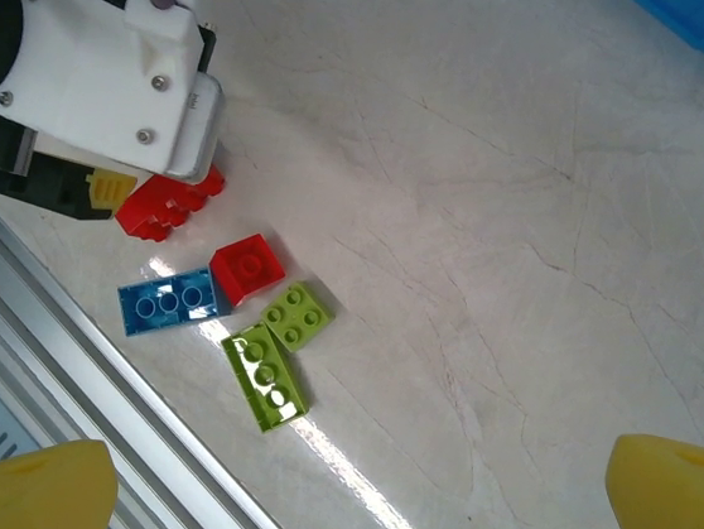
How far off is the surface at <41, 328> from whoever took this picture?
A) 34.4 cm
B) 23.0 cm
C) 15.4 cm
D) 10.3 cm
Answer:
A) 34.4 cm
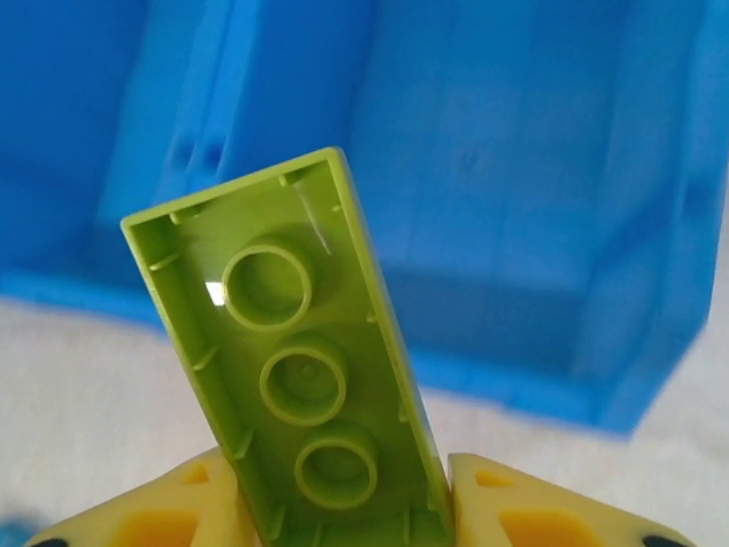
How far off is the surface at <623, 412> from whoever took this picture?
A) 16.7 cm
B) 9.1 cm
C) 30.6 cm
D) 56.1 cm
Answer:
A) 16.7 cm
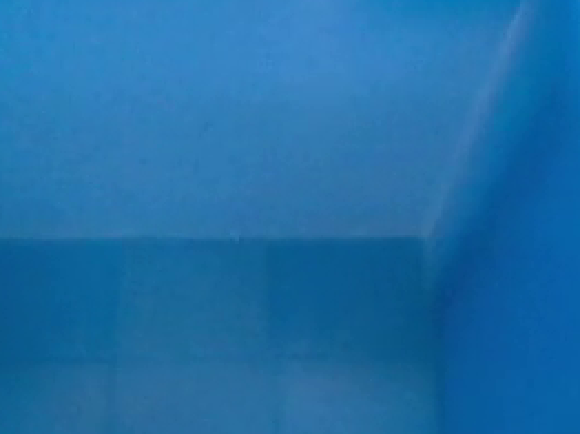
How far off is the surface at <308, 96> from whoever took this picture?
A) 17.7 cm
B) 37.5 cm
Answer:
A) 17.7 cm
